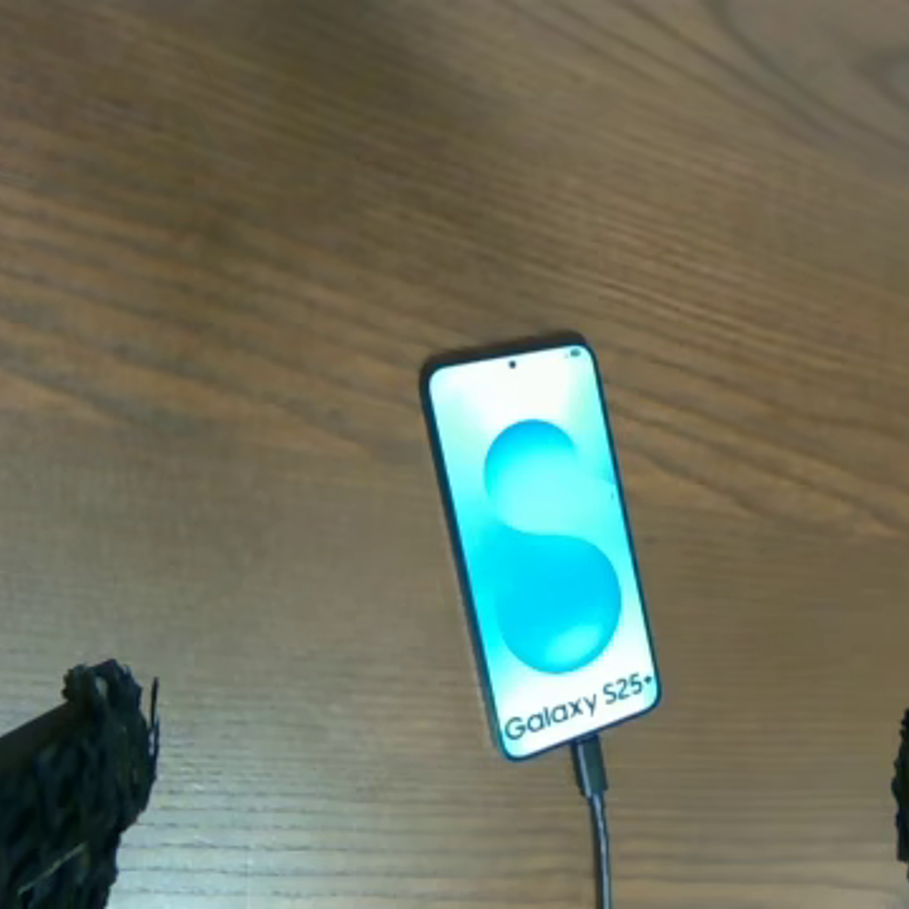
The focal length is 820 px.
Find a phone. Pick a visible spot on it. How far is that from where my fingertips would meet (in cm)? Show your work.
Where the fingertips would meet: pixel (516, 746), depth ~ 9.5 cm
Phone: pixel (513, 402), depth ~ 32.2 cm
Ahead = object depth - fingertip depth = 32.2 - 9.5 = 22.7 cm
Right of the fingertips ~ -0.3 cm
Down from the fingertips ~ -5.4 cm
Total distance = sqrt(ahead**2 + right**2 + down**2) = sqrt(22.7**2 + (-0.3)**2 + (-5.4)**2) = 23.3 cm
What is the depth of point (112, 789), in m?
0.10
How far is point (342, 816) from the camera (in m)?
0.30
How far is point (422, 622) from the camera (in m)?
0.31
